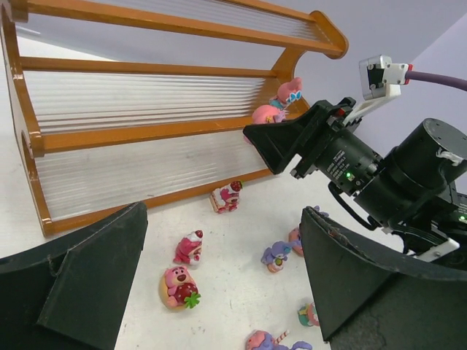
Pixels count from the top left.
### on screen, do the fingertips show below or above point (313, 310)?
above

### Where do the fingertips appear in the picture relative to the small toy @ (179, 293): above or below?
above

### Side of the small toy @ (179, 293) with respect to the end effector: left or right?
left

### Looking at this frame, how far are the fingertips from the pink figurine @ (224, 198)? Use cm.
38.7

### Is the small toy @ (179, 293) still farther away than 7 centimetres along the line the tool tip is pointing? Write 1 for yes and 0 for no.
0

